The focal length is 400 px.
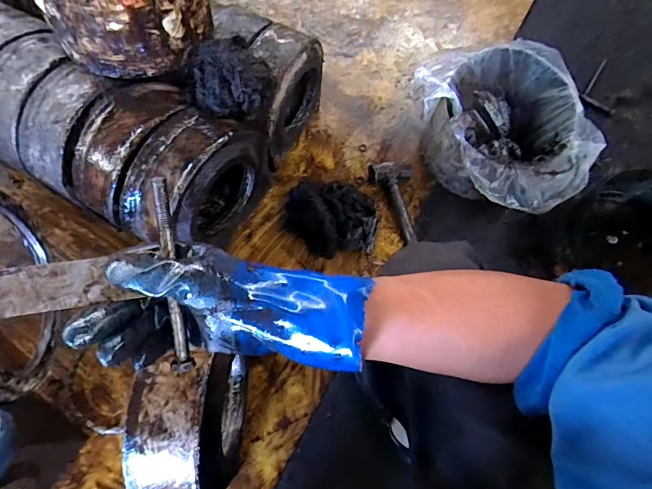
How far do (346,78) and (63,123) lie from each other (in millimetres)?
680

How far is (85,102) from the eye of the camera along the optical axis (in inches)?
26.75

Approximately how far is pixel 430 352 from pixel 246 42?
0.697 meters

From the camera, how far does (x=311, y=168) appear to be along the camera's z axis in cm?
97.9

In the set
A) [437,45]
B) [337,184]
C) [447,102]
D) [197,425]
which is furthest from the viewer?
[437,45]

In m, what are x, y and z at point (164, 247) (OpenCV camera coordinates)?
(-0.127, 0.002, 0.312)

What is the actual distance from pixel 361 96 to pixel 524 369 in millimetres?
879

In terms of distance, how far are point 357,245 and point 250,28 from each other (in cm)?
49.1

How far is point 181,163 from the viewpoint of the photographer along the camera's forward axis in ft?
2.111

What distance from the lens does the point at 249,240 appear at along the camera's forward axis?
0.917 m

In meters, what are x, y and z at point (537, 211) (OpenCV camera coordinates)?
(0.424, -0.067, 0.799)

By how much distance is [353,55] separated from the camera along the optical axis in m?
1.106

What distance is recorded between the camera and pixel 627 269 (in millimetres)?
921

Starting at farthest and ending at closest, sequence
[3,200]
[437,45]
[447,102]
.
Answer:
1. [437,45]
2. [447,102]
3. [3,200]

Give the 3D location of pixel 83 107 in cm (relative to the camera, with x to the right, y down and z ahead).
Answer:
(-41.3, -23.3, 67.8)

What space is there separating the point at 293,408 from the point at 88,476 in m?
0.402

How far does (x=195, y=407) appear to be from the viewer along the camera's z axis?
51.3cm

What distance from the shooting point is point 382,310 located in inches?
12.55

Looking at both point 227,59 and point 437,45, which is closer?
point 227,59

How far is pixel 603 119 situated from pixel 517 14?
0.400 metres

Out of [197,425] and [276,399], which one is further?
[276,399]

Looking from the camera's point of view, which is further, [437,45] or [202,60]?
[437,45]

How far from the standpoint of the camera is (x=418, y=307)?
1.054ft
